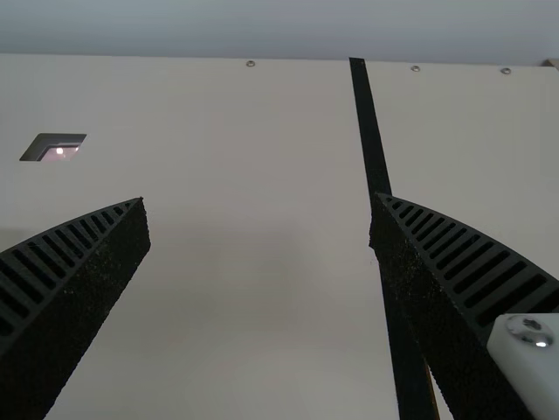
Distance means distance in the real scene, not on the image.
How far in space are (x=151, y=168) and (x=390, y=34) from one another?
439 millimetres

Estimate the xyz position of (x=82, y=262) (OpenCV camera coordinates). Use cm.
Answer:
(-5.0, 1.3, 8.6)

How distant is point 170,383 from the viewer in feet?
0.816

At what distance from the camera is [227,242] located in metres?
0.325

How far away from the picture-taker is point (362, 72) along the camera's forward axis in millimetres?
514

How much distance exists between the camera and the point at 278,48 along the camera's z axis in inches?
22.92

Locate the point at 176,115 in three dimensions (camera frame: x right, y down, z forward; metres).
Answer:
(-0.136, -0.124, 0.451)

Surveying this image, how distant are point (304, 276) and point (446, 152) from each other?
239 millimetres

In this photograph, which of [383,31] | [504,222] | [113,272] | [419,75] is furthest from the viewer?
[383,31]

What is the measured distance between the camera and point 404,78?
1.648 feet

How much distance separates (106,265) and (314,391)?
7.95 inches

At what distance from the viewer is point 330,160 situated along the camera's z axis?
395 millimetres

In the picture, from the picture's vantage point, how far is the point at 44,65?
21.17 inches

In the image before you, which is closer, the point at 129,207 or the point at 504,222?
the point at 129,207

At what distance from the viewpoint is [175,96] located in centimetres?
47.8

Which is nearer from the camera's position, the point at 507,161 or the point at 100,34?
the point at 507,161

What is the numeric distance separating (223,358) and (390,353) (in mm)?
128

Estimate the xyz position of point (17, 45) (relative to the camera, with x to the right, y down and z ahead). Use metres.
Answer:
(-0.457, -0.284, 0.591)

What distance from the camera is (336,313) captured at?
0.282 metres

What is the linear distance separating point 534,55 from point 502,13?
0.340ft

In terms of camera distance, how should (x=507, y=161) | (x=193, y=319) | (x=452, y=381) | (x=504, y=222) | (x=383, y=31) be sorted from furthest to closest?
(x=383, y=31)
(x=507, y=161)
(x=504, y=222)
(x=193, y=319)
(x=452, y=381)

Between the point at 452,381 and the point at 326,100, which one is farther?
the point at 326,100

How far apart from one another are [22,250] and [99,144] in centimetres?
37.9
